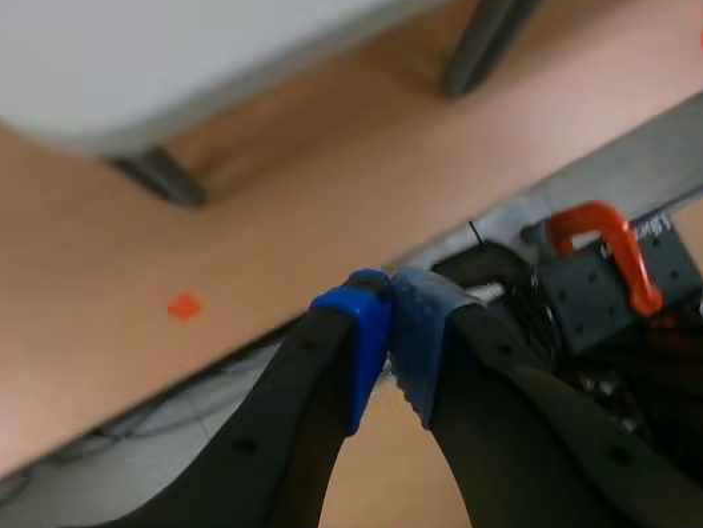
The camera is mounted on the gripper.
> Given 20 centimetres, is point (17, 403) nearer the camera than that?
No
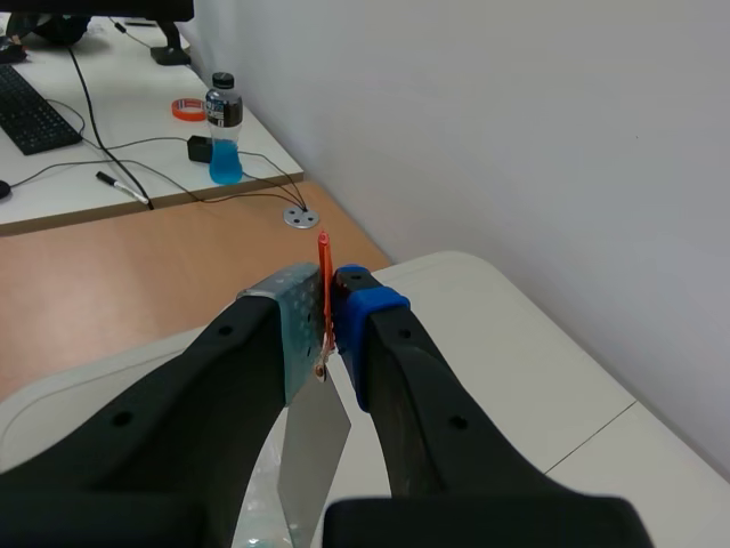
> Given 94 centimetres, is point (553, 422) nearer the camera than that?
Yes
